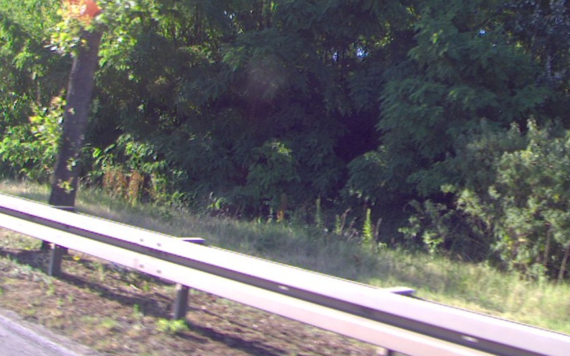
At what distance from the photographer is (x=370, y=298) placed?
301 inches

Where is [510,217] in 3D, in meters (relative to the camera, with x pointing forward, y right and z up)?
(10.26, 3.57, -0.61)

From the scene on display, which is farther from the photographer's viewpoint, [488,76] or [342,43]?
[342,43]

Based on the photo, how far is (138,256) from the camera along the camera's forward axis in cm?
528

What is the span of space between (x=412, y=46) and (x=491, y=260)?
5.62m

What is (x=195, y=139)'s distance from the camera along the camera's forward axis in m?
17.2

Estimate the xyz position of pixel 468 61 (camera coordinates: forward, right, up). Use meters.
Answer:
(12.56, 3.55, 2.17)

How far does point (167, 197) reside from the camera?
1631 cm

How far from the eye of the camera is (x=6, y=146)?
804 inches

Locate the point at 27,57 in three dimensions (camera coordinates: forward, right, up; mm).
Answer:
(15344, -5686, 2593)

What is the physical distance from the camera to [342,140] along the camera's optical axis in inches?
707

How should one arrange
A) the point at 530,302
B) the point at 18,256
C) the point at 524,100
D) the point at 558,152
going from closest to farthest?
the point at 18,256 → the point at 530,302 → the point at 558,152 → the point at 524,100

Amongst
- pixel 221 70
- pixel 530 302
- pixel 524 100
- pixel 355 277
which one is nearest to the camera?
pixel 530 302

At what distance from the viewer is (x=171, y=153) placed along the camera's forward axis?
16223mm

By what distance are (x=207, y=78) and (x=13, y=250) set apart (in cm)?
834

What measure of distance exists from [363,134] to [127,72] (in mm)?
6381

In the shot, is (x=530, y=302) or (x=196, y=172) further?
(x=196, y=172)

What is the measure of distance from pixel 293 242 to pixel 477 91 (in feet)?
15.5

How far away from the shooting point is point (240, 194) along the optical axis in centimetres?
1585

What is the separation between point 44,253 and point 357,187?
28.7 feet

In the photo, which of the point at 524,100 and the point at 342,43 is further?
the point at 342,43

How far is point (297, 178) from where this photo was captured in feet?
51.9

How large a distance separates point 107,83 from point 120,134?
3.42 metres
